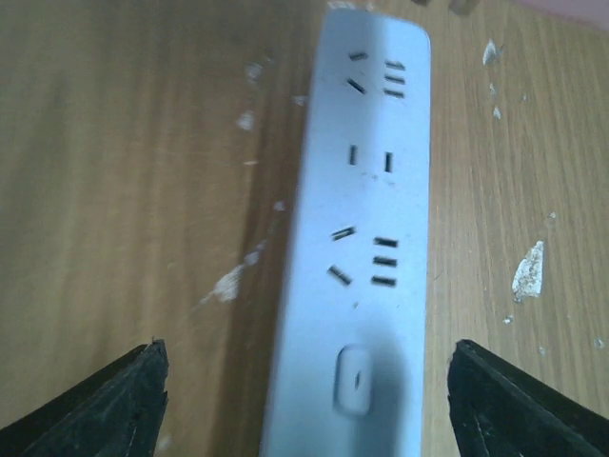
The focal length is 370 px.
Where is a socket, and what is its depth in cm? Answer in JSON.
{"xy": [345, 397], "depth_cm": 10.5}
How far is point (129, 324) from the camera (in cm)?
12.5
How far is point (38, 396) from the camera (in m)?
0.115
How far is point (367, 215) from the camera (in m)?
0.121
